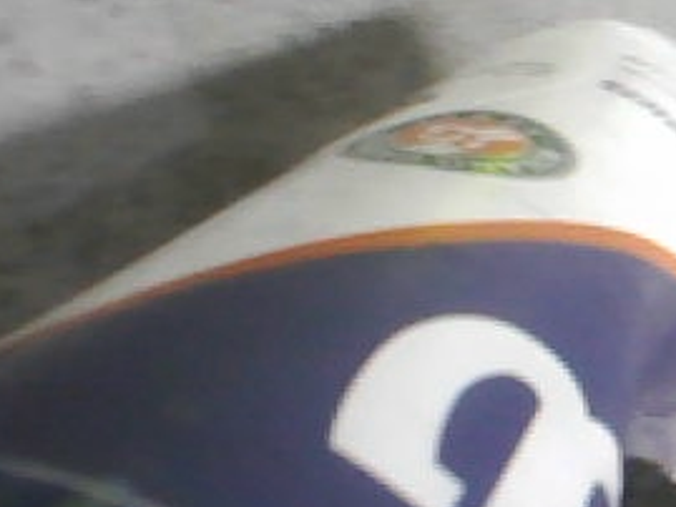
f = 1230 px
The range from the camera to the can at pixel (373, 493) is 0.09 m.
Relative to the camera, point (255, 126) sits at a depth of 0.22 m.
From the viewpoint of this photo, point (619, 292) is 0.13 m away.
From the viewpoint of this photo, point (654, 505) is 0.10 m away.
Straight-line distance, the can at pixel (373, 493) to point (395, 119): 0.08 m.
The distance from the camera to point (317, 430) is 0.09 m.
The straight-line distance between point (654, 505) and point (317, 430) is 0.03 m.
